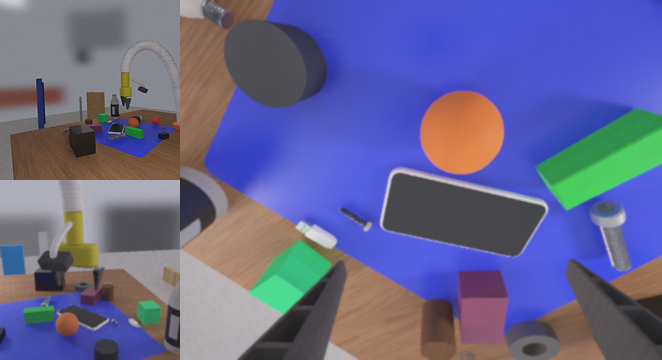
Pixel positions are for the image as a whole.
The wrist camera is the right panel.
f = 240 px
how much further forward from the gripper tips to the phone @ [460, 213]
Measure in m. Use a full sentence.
The remaining forward travel before the fingers are even with the phone @ [460, 213] is 0.11m.
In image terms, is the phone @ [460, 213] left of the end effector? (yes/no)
no
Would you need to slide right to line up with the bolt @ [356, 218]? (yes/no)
no
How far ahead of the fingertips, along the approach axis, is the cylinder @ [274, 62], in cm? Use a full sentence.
In the pointing direction, the distance still to close between the jaws and the cylinder @ [274, 62] is 8cm.
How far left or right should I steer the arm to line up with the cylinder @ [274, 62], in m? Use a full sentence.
With respect to the gripper tips, the lateral displacement of the cylinder @ [274, 62] is 0.11m left.
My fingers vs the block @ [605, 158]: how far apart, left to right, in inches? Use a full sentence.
Laterally, the block @ [605, 158] lies away from the gripper tips by 4in right.
